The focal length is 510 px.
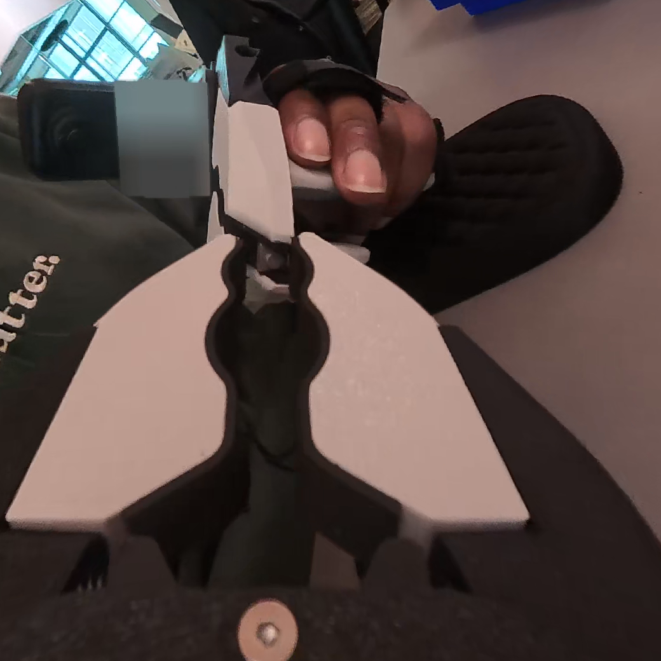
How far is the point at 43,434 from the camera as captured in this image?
71 mm

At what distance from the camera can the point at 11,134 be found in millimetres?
325

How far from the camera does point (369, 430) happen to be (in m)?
0.078

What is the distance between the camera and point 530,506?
7.2cm

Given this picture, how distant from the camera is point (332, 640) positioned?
5.3 centimetres

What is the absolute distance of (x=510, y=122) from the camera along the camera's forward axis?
0.286m

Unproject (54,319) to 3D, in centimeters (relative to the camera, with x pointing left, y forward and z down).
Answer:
(15.1, 26.2, -0.7)

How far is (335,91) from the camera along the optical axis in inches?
6.59

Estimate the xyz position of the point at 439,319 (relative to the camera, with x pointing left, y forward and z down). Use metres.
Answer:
(-0.051, 0.263, -0.008)

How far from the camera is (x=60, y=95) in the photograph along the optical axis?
19.7 centimetres

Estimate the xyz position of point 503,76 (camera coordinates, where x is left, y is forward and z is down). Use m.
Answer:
(-0.119, 0.361, -0.182)

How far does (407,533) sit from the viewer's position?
68mm
